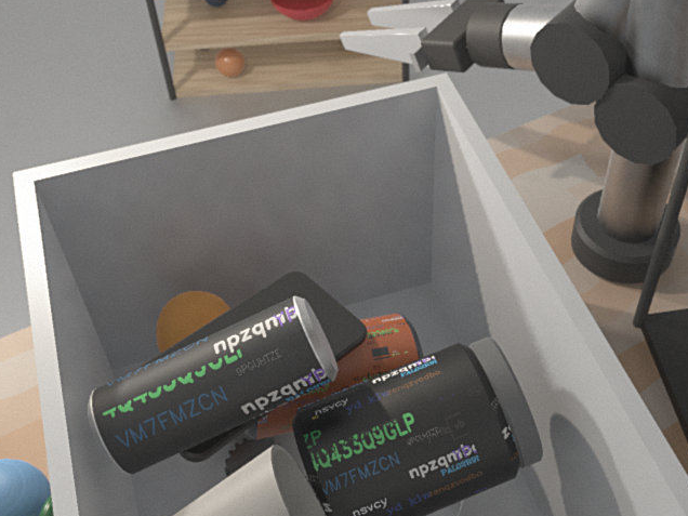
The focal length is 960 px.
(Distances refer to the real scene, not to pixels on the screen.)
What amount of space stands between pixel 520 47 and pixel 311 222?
0.22 m

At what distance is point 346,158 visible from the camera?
694mm

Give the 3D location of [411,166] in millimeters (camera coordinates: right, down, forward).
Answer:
(51, -69, 720)

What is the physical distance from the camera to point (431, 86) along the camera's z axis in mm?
669

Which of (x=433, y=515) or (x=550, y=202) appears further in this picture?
(x=550, y=202)

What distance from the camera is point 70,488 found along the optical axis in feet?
1.58

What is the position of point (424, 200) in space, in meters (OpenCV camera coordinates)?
(0.063, -0.045, 0.753)

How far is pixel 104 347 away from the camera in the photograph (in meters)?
0.77

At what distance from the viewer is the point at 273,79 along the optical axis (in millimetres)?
2208

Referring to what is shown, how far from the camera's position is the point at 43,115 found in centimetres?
219.1

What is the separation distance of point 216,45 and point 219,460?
1.52m

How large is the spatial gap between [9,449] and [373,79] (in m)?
1.59

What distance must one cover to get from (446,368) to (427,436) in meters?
0.04

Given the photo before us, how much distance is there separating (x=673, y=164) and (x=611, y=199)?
0.200ft

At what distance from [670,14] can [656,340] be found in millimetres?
265

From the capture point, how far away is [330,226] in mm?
742

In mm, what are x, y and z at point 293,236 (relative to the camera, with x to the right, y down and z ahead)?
(-38, -17, 738)

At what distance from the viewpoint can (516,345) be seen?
2.110 ft

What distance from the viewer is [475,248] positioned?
0.68 metres
